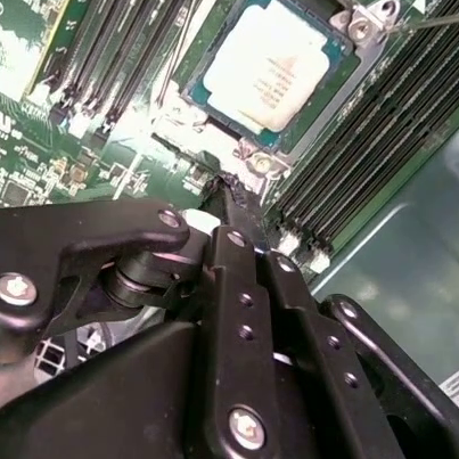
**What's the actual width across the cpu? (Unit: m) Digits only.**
0.044

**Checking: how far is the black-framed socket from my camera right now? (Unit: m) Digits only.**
0.204

